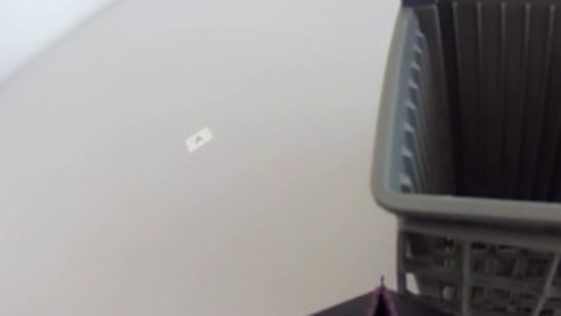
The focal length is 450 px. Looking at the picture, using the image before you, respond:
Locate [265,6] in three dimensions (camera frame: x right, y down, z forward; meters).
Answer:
(-0.018, -0.138, 0.394)

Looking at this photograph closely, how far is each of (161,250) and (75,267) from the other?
0.072 m

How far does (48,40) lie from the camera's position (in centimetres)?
56.0

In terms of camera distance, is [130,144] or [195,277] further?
[130,144]

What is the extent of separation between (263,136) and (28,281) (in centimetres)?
20.1

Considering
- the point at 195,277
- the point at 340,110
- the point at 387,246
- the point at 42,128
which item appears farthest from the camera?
the point at 42,128

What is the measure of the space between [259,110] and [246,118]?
1.1 centimetres

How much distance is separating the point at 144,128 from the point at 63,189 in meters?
0.082

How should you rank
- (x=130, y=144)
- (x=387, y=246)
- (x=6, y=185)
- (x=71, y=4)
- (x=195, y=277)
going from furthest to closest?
(x=71, y=4) → (x=6, y=185) → (x=130, y=144) → (x=195, y=277) → (x=387, y=246)

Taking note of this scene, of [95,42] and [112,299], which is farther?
[95,42]

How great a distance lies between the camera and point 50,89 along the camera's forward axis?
18.05 inches

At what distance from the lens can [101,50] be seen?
0.468m

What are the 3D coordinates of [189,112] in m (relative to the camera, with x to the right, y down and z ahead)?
(-0.068, -0.033, 0.324)

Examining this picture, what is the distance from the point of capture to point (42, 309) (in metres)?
0.256

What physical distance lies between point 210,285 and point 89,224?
0.119 meters

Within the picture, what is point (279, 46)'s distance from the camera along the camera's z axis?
13.42 inches

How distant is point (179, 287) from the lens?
22.9 centimetres

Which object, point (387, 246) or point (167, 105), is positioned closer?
point (387, 246)

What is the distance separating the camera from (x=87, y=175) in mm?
324

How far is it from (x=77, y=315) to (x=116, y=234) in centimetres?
5.8

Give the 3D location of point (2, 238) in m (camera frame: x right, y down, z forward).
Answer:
(-0.240, 0.061, 0.321)

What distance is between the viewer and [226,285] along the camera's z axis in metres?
0.219

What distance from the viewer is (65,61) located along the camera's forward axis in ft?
1.617
